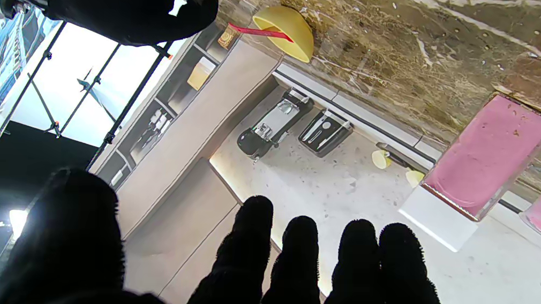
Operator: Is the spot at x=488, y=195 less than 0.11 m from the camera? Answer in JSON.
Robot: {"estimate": false}
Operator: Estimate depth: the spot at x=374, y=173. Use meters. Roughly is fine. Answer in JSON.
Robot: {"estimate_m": 0.59}
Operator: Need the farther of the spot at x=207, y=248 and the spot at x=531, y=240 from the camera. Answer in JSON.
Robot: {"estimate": "spot at x=207, y=248"}
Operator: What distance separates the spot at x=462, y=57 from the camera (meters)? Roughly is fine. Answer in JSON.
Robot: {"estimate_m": 0.25}
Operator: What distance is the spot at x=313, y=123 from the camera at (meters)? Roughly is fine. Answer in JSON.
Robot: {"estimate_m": 0.72}
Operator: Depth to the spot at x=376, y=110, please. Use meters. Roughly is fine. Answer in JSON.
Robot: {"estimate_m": 0.59}
